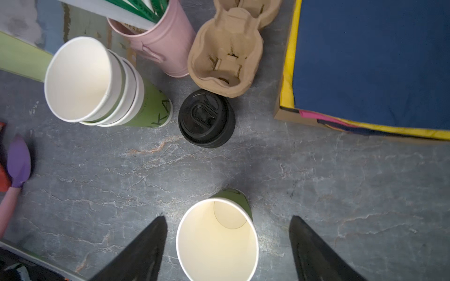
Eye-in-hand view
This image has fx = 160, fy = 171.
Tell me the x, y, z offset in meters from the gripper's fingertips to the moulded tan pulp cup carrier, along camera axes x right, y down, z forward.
(-0.002, -0.184, 0.183)
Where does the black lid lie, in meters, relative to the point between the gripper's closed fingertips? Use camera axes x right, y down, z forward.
(-0.030, -0.071, 0.148)
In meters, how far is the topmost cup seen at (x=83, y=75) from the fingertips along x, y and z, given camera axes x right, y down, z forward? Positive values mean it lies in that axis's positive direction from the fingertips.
(-0.173, -0.118, 0.096)
